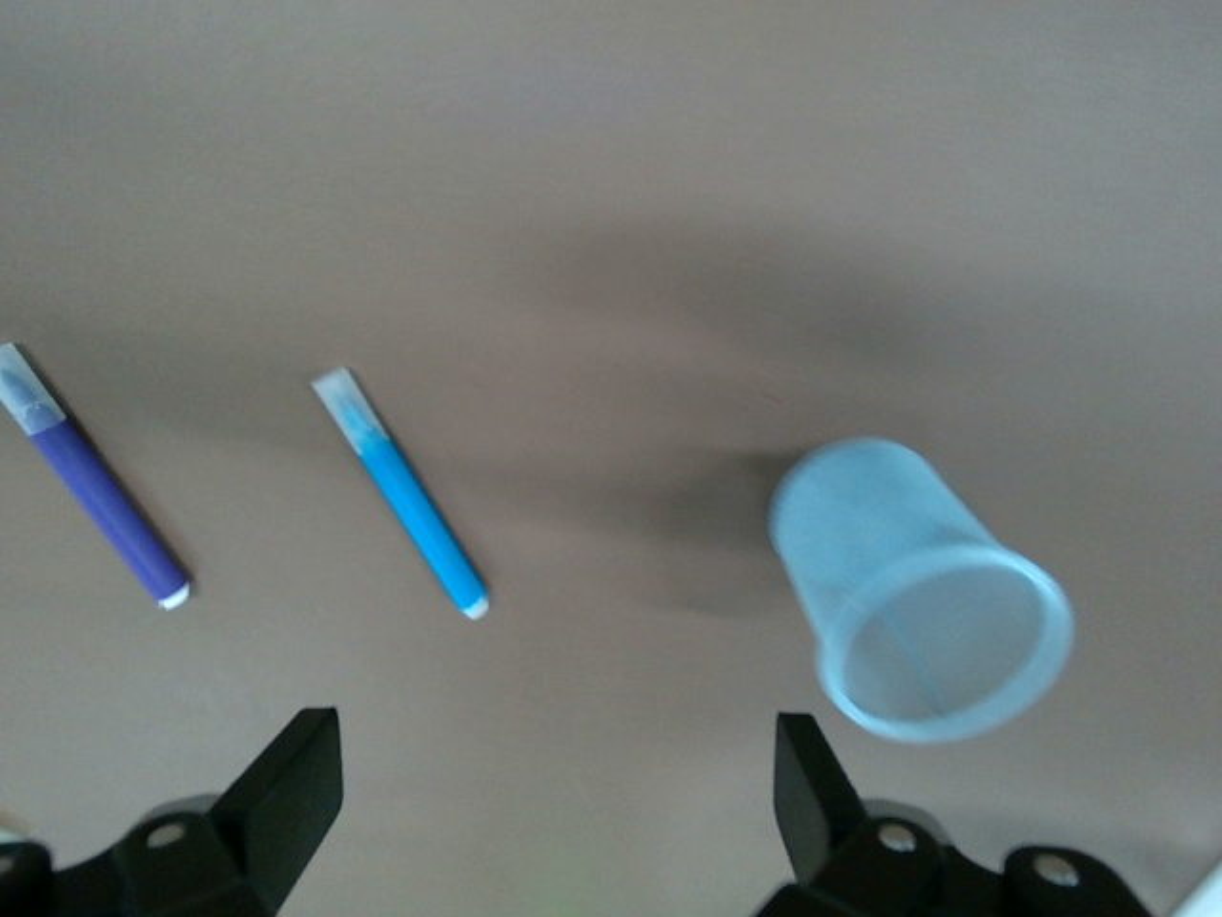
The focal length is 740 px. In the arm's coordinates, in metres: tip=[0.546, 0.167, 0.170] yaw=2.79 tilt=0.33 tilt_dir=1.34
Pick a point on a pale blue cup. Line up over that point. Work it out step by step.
Pale blue cup: at (875, 514)
Going straight down, the gripper lands at: (568, 428)
Gap right in the image ≈ 0.119 m
Gap up in the image ≈ -0.020 m
Image right, in the arm's axes = (cos(yaw), sin(yaw)) = (cos(2.79), sin(2.79)) = (-0.939, 0.344)
Image up, in the arm's axes = (-sin(yaw), cos(yaw)) = (-0.344, -0.939)
Move = gap right · image right + gap up · image up = 0.119 · (-0.939, 0.344) + (-0.020) · (-0.344, -0.939) = (-0.105, 0.060) m
Target = tip + move = (0.546, 0.167) + (-0.105, 0.060) = (0.441, 0.227) m
Length of the move = √((-0.105)² + 0.060²) = 0.121 m
Already lined up (within 0.02 m)? 0.121 ≥ 0.02, so no
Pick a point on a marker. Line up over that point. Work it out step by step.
Marker: at (337, 386)
Going straight down, the gripper lands at: (568, 428)
Gap right in the image ≈ -0.094 m
Gap up in the image ≈ 0.023 m
Image right, in the arm's axes = (cos(yaw), sin(yaw)) = (cos(2.79), sin(2.79)) = (-0.939, 0.344)
Image up, in the arm's axes = (-sin(yaw), cos(yaw)) = (-0.344, -0.939)
Move = gap right · image right + gap up · image up = -0.094 · (-0.939, 0.344) + 0.023 · (-0.344, -0.939) = (0.080, -0.054) m
Target = tip + move = (0.546, 0.167) + (0.080, -0.054) = (0.626, 0.113) m
Length of the move = √(0.080² + (-0.054)²) = 0.097 m
Already lined up (within 0.02 m)? 0.097 ≥ 0.02, so no
